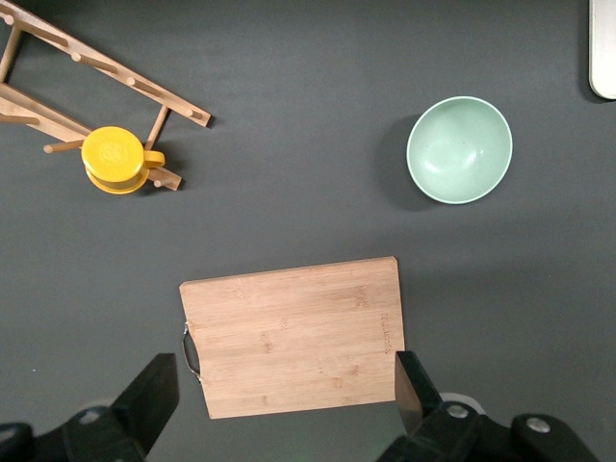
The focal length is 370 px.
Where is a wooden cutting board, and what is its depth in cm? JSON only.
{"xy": [300, 339], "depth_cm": 58.3}
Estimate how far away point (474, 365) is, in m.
0.601
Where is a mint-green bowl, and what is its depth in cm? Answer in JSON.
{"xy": [460, 143], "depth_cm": 51.7}
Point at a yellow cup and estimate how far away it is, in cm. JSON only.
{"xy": [118, 164], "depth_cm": 44.1}
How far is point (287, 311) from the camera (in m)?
0.573
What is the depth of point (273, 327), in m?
0.579
